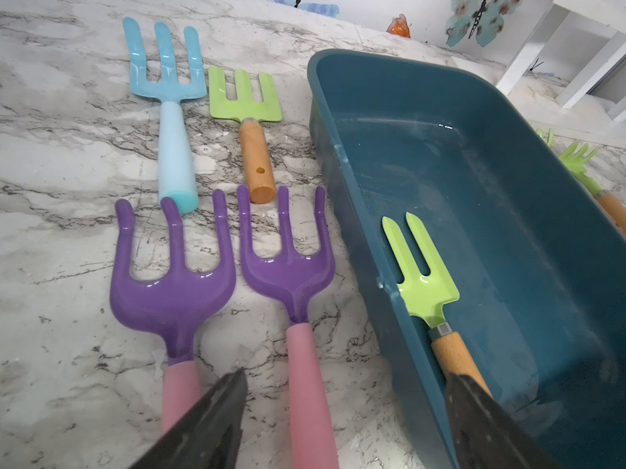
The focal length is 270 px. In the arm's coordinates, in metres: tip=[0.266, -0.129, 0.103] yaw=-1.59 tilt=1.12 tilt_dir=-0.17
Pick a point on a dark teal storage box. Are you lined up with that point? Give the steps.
Dark teal storage box: at (594, 358)
Spot straight below the gripper: (307, 406)
Offset right in the image ≈ 0.256 m
Offset up in the image ≈ 0.040 m
Image right, in the arm's axes = (cos(yaw), sin(yaw)) = (cos(-1.59), sin(-1.59)) = (-0.019, -1.000)
Image up, in the arm's axes = (-sin(yaw), cos(yaw)) = (1.000, -0.019)
Move = offset right × image right + offset up × image up = 0.256 × (-0.019, -1.000) + 0.040 × (1.000, -0.019) = (0.035, -0.257) m
New position = tip + move = (0.266, -0.129) + (0.035, -0.257) = (0.301, -0.386) m
Length of the move = √(0.035² + (-0.257)²) = 0.259 m
Lined up (within 0.02 m)? 0.259 ≥ 0.02, so no
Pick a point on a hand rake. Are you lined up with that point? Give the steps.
Hand rake: at (176, 164)
Spot straight below the gripper: (307, 406)
Offset right in the image ≈ -0.111 m
Offset up in the image ≈ 0.141 m
Image right, in the arm's axes = (cos(yaw), sin(yaw)) = (cos(-1.59), sin(-1.59)) = (-0.019, -1.000)
Image up, in the arm's axes = (-sin(yaw), cos(yaw)) = (1.000, -0.019)
Move = offset right × image right + offset up × image up = -0.111 × (-0.019, -1.000) + 0.141 × (1.000, -0.019) = (0.143, 0.108) m
New position = tip + move = (0.266, -0.129) + (0.143, 0.108) = (0.409, -0.021) m
Length of the move = √(0.143² + 0.108²) = 0.179 m
Lined up (within 0.02 m)? 0.179 ≥ 0.02, so no
